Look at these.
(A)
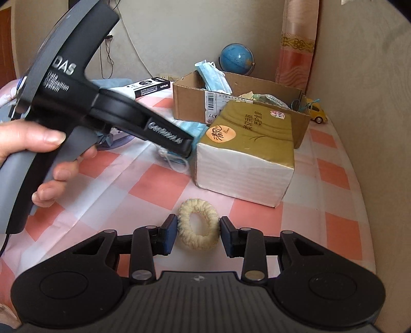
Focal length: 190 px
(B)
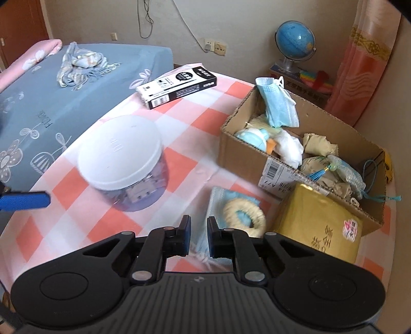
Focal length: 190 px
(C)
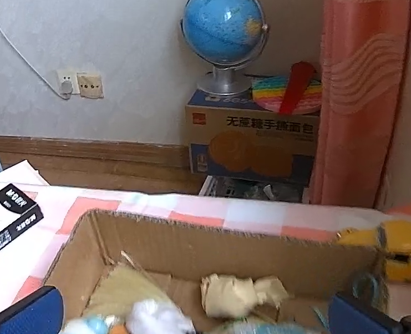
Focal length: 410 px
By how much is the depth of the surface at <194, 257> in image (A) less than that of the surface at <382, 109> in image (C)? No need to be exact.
56 centimetres
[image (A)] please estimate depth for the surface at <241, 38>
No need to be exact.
approximately 97 centimetres
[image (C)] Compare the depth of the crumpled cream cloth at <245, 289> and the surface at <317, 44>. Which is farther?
the surface at <317, 44>
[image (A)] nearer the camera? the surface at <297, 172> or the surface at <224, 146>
the surface at <224, 146>
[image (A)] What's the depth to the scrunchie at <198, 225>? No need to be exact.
approximately 15 centimetres
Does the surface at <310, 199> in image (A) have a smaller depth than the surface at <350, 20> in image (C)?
yes
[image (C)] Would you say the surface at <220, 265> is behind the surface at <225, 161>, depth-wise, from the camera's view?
no
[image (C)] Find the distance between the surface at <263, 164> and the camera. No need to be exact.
approximately 104 centimetres
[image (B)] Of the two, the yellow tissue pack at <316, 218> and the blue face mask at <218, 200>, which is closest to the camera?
the yellow tissue pack
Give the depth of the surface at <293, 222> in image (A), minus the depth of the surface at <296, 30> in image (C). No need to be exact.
-89 centimetres
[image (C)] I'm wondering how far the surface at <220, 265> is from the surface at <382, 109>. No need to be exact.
approximately 54 centimetres
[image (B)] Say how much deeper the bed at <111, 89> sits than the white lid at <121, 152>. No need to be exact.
approximately 43 centimetres
